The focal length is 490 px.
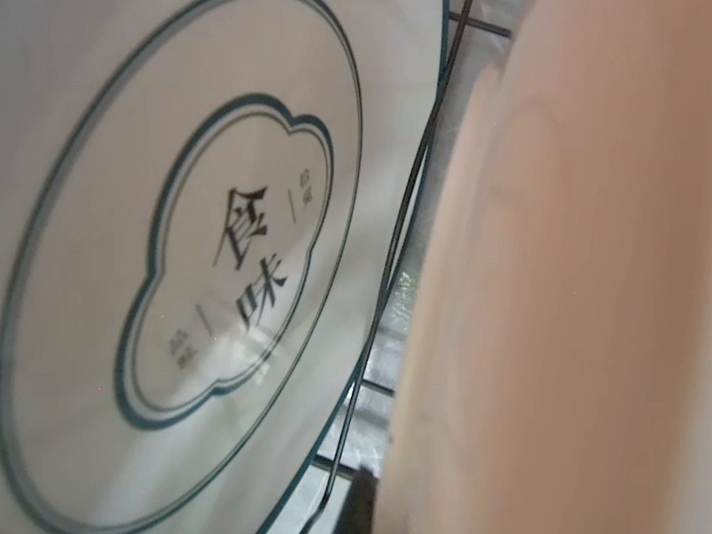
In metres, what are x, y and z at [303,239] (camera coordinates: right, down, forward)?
(-0.014, -0.008, 0.144)

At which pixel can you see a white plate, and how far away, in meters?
(98, 204), 0.074 meters

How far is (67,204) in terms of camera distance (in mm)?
67

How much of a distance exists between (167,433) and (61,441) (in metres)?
0.03

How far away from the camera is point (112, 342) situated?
3.53 inches

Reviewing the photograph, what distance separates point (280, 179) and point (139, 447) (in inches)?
2.40

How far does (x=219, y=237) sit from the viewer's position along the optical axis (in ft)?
0.35

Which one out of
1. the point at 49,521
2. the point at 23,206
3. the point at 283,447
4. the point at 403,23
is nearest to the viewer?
the point at 23,206

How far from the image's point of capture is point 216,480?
0.14m

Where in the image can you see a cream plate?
[592, 281]

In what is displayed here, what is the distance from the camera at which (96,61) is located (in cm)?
6.1

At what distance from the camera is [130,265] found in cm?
8.6

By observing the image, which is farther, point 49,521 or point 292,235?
point 292,235

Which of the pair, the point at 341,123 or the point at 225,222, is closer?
the point at 225,222

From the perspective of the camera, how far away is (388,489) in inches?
3.30

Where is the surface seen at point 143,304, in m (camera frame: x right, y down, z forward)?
(-0.037, 0.006, 0.093)

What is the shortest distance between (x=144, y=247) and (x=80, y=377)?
0.02 m

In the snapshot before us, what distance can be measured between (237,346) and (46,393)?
5.6 centimetres

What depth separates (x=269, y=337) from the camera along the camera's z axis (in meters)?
0.15
